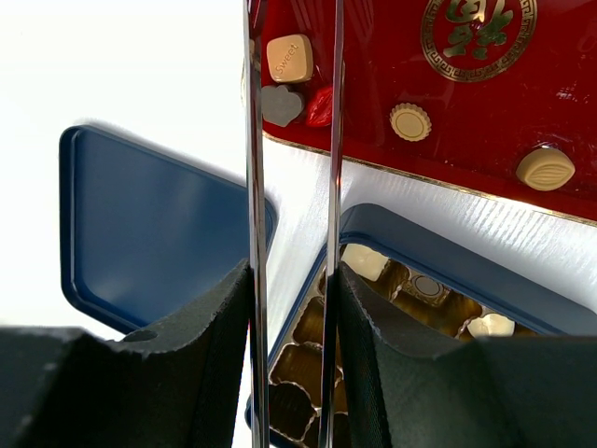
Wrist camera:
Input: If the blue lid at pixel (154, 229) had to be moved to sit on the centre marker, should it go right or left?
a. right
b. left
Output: a
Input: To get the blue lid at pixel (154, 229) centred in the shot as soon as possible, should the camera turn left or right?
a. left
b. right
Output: a
